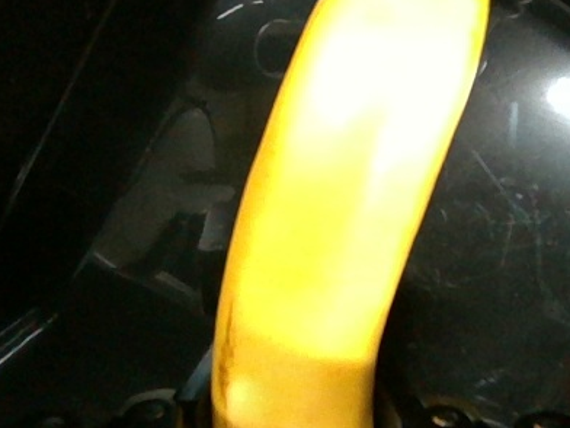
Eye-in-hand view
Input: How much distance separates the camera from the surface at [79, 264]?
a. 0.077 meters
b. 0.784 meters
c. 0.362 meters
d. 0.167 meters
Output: d
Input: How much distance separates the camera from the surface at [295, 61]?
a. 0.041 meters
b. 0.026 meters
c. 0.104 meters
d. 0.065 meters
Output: c
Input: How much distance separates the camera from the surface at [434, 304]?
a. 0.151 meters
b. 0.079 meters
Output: a
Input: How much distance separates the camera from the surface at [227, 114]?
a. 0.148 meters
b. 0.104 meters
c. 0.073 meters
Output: a
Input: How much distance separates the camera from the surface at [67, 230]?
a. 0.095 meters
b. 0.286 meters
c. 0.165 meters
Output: c
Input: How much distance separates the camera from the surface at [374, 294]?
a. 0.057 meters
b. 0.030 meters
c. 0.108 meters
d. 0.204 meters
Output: c
